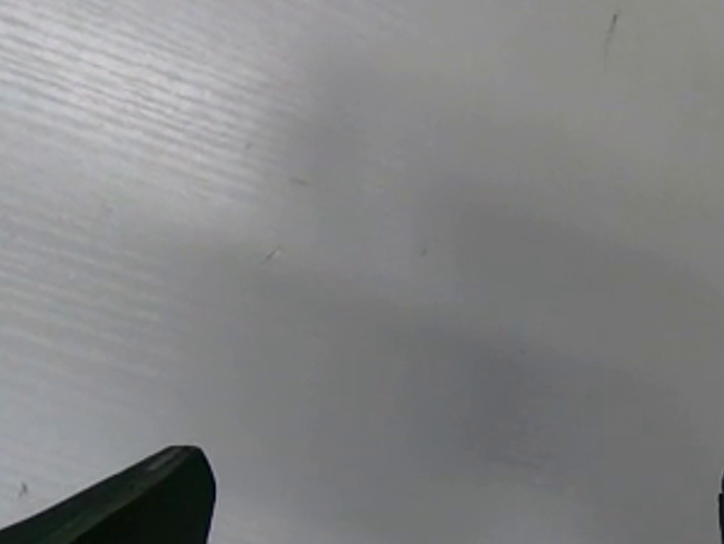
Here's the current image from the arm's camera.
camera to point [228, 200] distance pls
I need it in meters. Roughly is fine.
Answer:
0.31 meters
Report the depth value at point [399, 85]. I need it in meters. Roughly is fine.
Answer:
0.31 meters
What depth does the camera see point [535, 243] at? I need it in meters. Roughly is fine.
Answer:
0.32 meters
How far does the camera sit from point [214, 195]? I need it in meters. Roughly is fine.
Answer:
0.31 meters
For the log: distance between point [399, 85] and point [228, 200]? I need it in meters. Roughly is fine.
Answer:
0.06 meters
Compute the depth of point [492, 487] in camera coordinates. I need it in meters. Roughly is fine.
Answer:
0.33 meters
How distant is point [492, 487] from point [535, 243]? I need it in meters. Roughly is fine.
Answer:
0.09 meters
